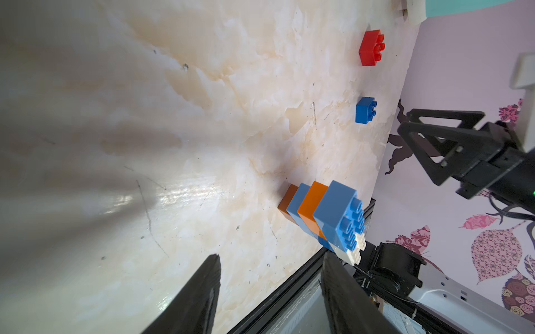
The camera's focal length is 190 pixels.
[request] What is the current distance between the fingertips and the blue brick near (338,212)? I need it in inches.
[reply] Approx. 2.8 in.
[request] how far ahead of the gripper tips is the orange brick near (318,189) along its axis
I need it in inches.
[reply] Approx. 2.9 in.
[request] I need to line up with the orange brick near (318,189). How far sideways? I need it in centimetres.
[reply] Right by 4.3 cm.
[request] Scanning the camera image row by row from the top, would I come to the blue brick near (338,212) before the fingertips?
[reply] Yes.
